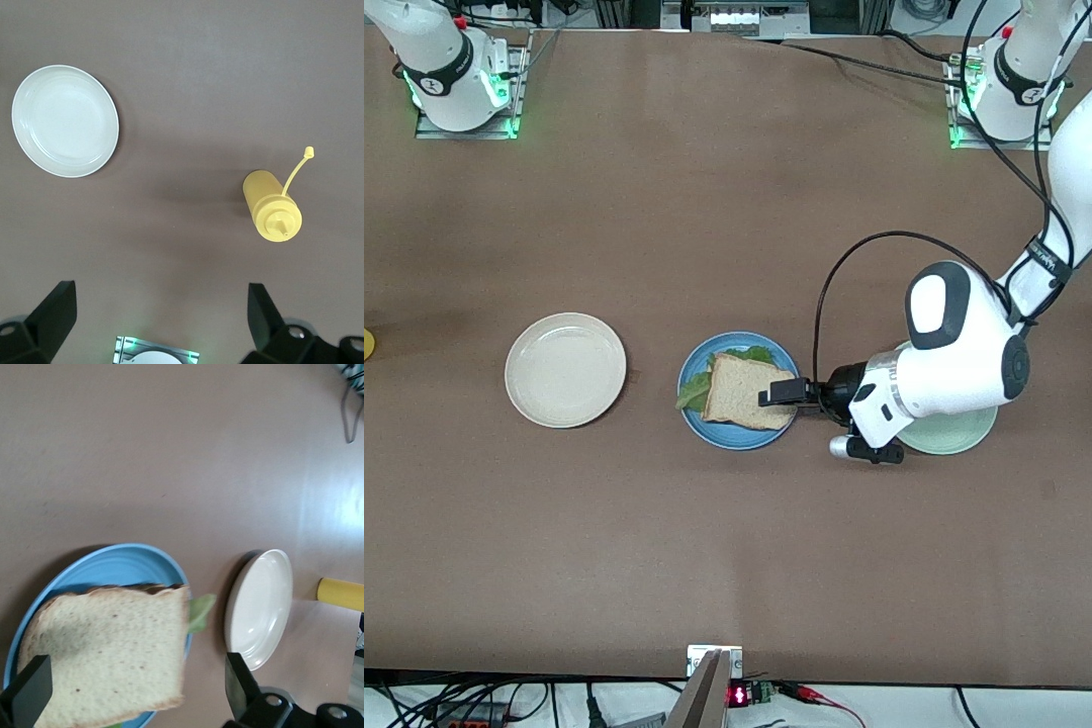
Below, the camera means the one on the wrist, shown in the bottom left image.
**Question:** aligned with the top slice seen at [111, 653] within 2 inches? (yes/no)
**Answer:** Yes

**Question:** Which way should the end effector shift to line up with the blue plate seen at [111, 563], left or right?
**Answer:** Left

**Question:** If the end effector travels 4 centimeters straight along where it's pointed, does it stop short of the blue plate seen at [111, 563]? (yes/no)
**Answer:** Yes

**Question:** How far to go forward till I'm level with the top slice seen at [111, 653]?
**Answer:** 0.061 meters

